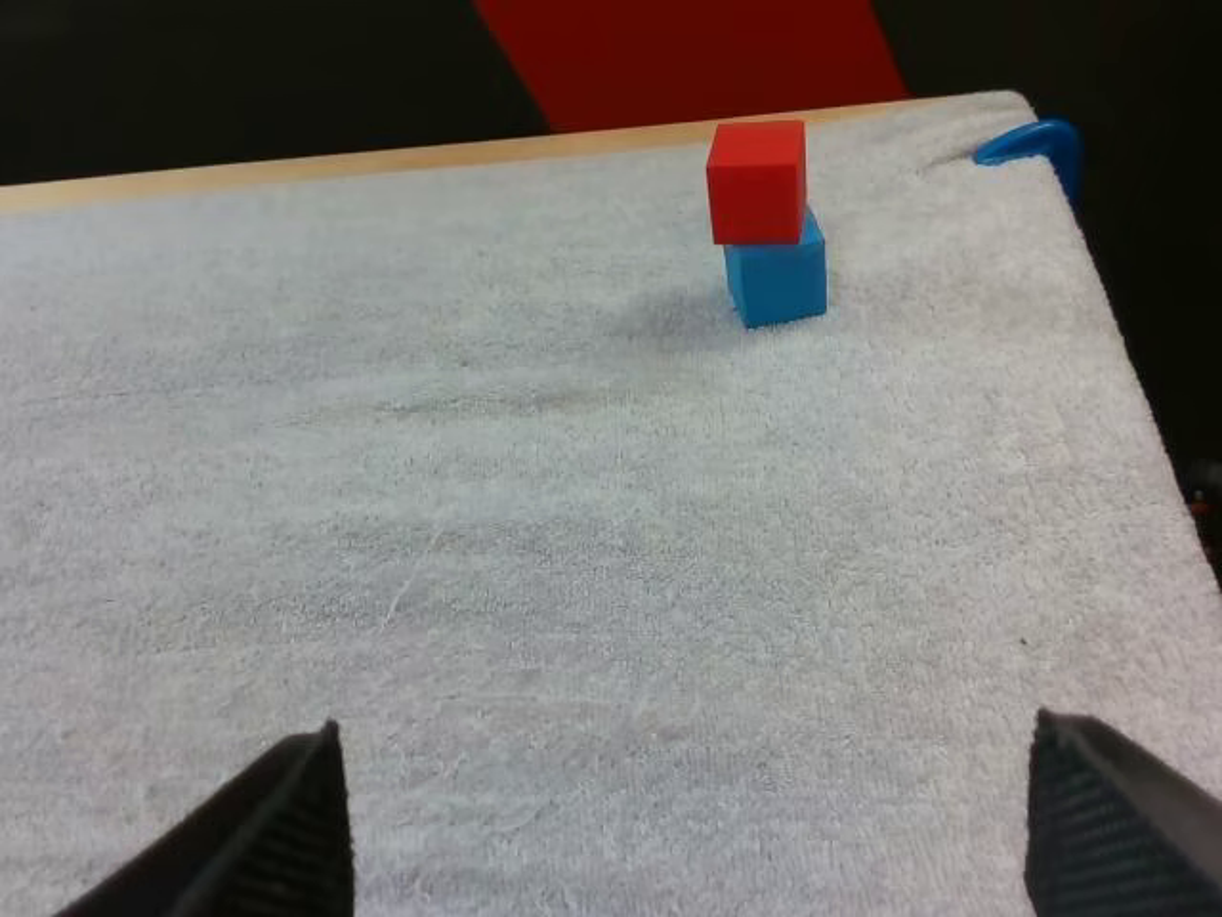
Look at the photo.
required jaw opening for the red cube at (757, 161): 4 centimeters
